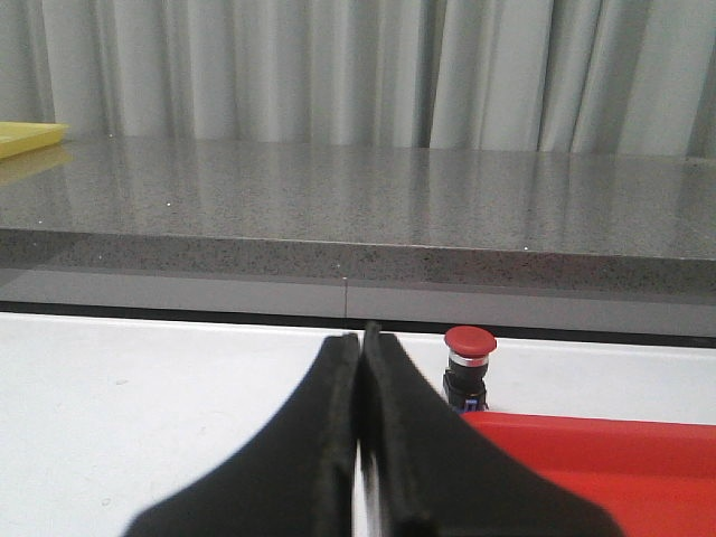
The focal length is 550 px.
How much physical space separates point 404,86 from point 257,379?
2.569 feet

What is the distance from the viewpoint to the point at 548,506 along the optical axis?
61mm

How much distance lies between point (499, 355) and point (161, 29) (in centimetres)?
97.3

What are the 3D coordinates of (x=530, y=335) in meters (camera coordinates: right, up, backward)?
(0.181, -0.096, -0.579)

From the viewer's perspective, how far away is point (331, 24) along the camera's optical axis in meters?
1.081

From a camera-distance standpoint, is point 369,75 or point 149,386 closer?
point 149,386

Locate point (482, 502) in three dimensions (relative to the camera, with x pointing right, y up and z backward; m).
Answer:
(0.014, -0.029, -0.061)

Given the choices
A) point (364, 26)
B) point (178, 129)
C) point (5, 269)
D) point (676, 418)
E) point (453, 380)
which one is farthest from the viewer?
point (178, 129)

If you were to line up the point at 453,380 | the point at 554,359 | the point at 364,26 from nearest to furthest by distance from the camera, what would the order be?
1. the point at 453,380
2. the point at 554,359
3. the point at 364,26

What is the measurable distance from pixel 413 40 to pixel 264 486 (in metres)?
1.103

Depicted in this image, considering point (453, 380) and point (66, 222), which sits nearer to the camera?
point (453, 380)

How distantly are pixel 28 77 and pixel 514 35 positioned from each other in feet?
3.316

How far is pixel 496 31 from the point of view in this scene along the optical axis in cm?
107.4

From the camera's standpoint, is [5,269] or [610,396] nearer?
[610,396]

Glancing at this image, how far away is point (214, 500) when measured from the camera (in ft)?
0.203

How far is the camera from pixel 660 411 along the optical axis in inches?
18.07

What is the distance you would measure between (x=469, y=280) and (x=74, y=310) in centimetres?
42.7

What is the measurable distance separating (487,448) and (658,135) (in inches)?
48.79

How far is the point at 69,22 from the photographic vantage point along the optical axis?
111.6 centimetres

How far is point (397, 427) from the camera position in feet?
0.263

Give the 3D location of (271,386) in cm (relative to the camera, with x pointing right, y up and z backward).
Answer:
(-7.7, -12.5, -48.1)

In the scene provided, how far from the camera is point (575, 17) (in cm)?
104.0

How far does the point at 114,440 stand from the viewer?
41.4 centimetres
